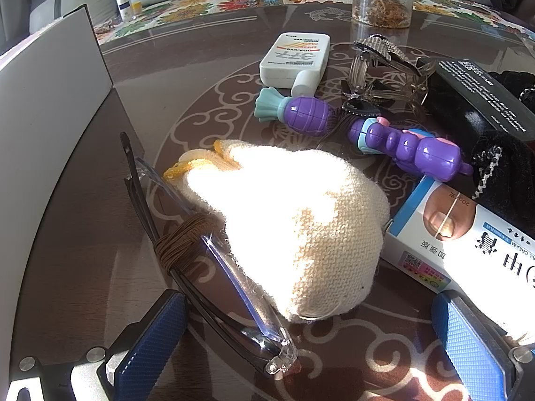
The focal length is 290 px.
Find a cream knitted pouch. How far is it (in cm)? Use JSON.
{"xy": [302, 227], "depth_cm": 8.8}
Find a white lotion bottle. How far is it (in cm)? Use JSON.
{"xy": [295, 58], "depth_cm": 20.6}
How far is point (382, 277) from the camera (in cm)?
12.0
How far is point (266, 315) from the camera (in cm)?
8.8
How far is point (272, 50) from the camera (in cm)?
21.5
